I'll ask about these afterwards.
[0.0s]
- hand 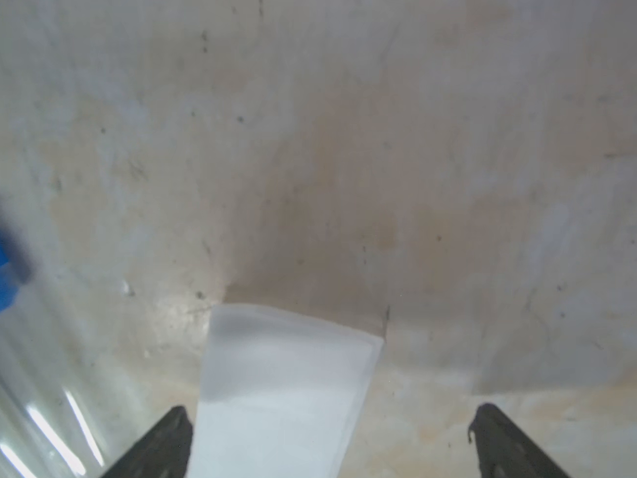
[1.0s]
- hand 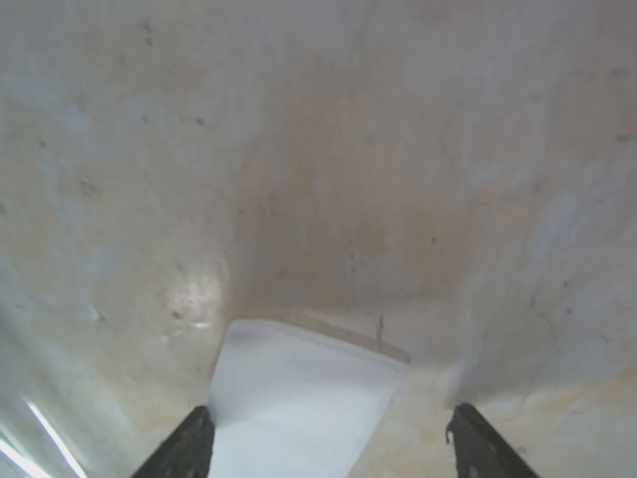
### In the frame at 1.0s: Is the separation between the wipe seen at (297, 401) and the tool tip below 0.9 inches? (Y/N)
Y.

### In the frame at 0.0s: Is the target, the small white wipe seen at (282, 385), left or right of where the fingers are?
left

